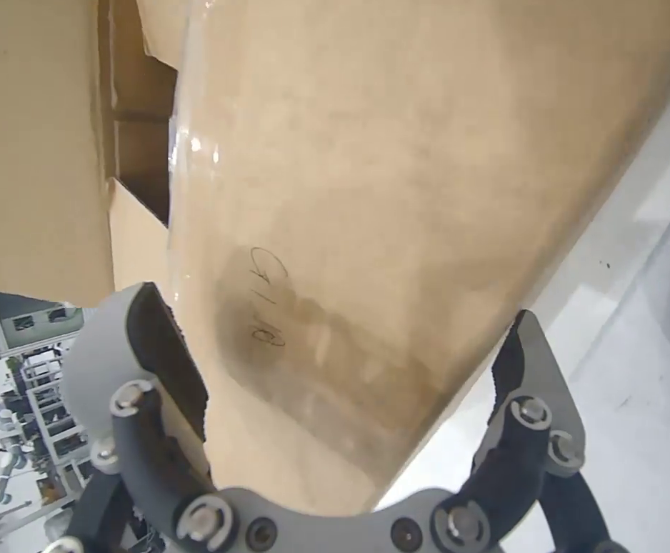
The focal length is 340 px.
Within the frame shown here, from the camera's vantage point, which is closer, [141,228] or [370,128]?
[370,128]

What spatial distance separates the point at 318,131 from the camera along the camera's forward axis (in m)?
0.092

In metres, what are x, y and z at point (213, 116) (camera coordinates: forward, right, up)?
(0.108, -0.038, 0.050)

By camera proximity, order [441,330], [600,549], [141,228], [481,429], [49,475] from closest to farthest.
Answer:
[600,549] → [441,330] → [141,228] → [481,429] → [49,475]

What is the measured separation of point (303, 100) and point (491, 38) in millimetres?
46

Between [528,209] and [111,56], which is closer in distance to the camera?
[528,209]

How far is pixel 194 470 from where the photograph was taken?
0.232 ft

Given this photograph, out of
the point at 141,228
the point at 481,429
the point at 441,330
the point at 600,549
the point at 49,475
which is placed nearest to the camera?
the point at 600,549

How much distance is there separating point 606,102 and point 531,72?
16mm

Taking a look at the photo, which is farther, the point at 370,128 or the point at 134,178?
the point at 134,178

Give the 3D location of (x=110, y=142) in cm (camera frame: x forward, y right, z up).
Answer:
(25.3, -16.8, 10.0)

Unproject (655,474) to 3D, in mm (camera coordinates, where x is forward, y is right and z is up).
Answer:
(228, 239, -146)

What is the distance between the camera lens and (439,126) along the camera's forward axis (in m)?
0.078

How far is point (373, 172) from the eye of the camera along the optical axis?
0.288 ft

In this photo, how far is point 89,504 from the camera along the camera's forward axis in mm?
70

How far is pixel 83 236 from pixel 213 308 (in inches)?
8.50

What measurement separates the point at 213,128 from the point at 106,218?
0.707ft

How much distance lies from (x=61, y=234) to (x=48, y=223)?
0.039 feet

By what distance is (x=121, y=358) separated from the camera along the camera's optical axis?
8.6 centimetres

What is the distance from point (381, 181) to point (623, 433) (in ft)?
0.936

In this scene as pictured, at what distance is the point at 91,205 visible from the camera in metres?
0.264

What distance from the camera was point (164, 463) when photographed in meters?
0.067

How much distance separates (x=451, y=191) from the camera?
0.266 feet
